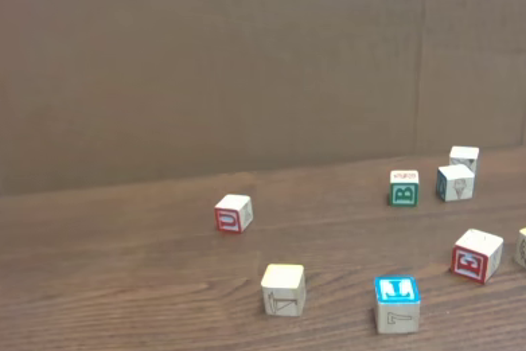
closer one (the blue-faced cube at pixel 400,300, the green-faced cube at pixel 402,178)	The blue-faced cube
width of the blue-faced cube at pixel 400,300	30 mm
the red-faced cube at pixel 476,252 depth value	351 mm
